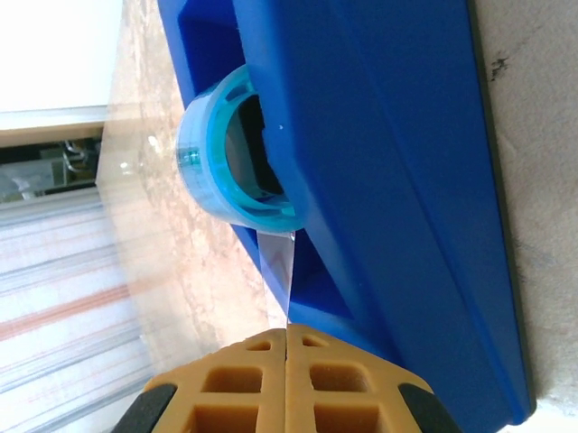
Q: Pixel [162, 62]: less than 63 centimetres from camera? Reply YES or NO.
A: YES
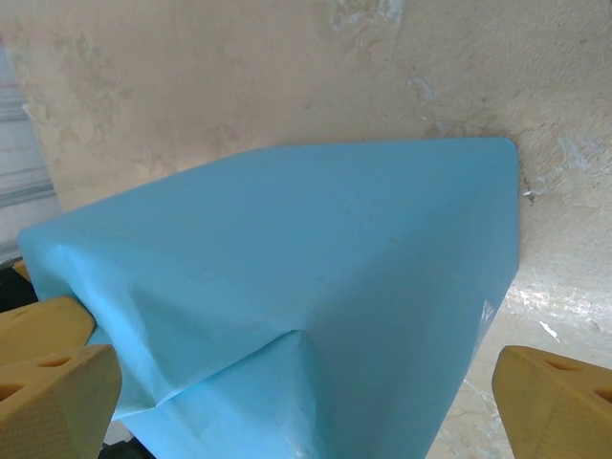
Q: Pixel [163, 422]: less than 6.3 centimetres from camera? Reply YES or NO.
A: NO
